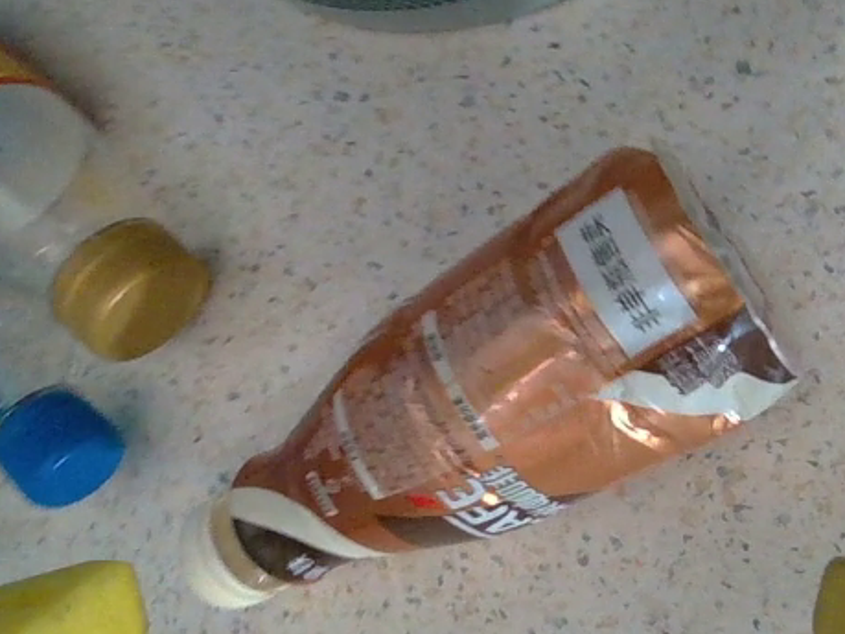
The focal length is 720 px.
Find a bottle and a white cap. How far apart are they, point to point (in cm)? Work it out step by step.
Bottle: pixel (599, 341), depth: about 12.8 cm
White cap: pixel (218, 587), depth: about 19.1 cm
Difference in the image plane: about 11.1 cm
Depth difference = 19.1 - 12.8 = 6.3 cm
Straight-line distance = sqrt(difference in the image plane^2 + depth difference^2) = sqrt(11.1^2 + 6.3^2) = 12.8 cm
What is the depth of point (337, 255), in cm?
21.4
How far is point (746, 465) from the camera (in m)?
0.174
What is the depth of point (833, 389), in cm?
16.8
